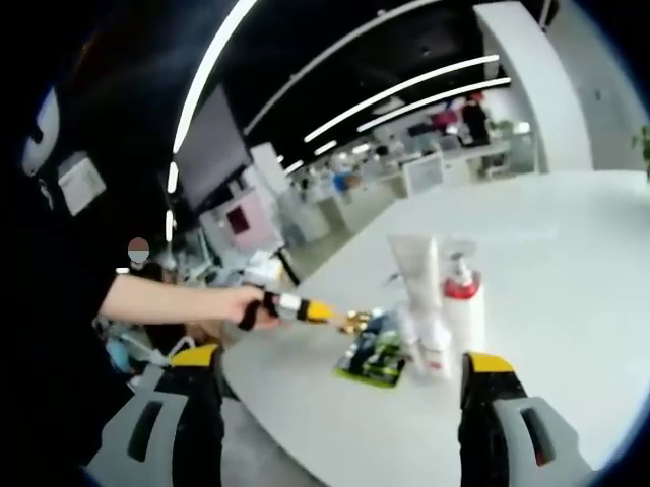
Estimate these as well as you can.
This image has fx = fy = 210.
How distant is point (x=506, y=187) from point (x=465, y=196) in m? 0.201 m
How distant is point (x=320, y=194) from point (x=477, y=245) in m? 3.063 m
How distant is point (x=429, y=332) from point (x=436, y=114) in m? 4.792 m
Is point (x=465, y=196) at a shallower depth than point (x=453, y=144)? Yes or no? Yes
